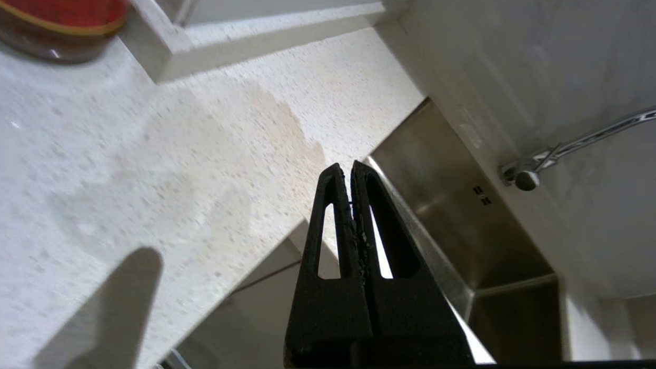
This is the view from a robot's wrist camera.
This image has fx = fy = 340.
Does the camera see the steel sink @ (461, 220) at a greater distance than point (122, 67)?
Yes
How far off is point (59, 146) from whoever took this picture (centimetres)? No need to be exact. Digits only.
23
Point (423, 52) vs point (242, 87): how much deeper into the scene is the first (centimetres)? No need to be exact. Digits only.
38
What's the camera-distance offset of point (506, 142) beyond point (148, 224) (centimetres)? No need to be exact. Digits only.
50
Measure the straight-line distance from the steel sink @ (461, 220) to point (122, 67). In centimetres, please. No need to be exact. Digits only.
73
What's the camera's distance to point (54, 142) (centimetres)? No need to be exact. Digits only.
23
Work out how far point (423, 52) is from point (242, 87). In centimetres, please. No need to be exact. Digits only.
52
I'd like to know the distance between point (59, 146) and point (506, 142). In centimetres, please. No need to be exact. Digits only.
78
